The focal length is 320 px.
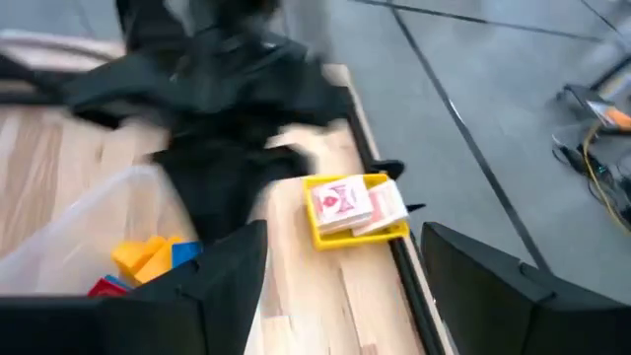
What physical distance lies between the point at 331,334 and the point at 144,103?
0.40 metres

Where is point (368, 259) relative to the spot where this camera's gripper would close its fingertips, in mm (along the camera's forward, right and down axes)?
(408, 74, 112)

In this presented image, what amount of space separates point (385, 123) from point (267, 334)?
1.80m

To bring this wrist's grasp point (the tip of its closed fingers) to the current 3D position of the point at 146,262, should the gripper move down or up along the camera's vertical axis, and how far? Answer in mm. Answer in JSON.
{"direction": "down", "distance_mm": 81}

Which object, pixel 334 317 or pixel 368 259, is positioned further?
pixel 368 259

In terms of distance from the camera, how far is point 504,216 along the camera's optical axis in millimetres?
1873

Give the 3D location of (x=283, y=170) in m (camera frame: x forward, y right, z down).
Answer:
(0.246, -0.025, -0.007)

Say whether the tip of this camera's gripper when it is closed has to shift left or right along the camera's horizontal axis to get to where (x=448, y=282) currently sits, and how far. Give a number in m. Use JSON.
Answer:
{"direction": "right", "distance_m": 0.026}

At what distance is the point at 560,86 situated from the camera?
295.8 centimetres

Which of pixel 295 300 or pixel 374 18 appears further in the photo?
pixel 374 18

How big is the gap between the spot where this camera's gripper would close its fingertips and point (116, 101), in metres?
0.12

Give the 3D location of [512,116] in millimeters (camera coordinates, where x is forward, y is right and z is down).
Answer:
(2477, 1526, -480)

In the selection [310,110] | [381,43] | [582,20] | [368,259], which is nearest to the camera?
[310,110]

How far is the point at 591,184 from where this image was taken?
2.26 metres

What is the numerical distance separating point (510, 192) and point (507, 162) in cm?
26.6

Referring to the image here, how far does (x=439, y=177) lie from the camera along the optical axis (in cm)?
190.8

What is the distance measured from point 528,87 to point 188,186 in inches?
131.89

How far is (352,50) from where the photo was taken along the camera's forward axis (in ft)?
7.91

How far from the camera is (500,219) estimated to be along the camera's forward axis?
6.082 feet

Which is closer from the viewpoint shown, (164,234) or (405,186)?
(164,234)

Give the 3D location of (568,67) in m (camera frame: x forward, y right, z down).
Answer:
(3.231, 2.568, -1.130)

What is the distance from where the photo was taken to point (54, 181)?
1.490 feet

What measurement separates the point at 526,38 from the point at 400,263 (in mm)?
3878

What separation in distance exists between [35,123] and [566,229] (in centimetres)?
248.7

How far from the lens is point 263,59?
0.21 meters

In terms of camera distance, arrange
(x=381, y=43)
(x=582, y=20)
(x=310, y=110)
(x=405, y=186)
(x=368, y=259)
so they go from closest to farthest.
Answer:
(x=310, y=110)
(x=368, y=259)
(x=405, y=186)
(x=381, y=43)
(x=582, y=20)

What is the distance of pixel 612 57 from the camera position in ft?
11.95
